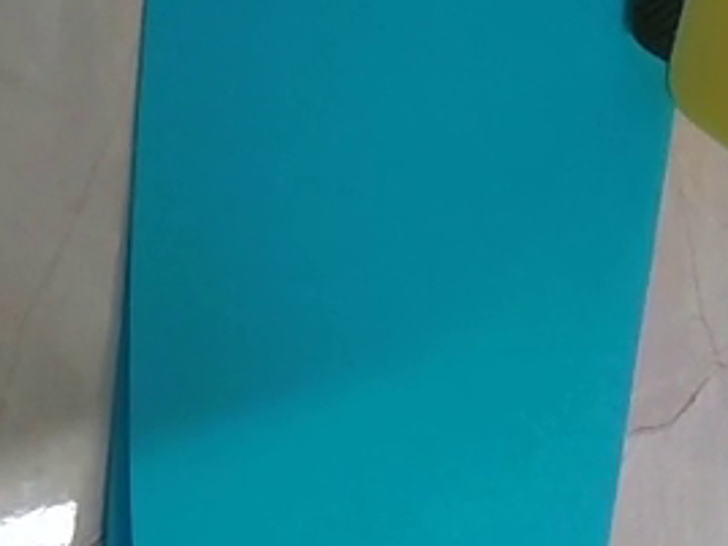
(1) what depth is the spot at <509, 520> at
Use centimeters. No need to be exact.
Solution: around 15 cm
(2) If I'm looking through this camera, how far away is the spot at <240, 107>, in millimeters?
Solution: around 101 mm
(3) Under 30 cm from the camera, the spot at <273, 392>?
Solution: yep
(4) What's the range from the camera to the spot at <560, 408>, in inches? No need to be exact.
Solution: around 6 in
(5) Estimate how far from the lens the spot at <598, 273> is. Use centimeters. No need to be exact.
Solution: around 15 cm
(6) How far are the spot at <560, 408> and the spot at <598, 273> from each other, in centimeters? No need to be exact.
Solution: around 2 cm
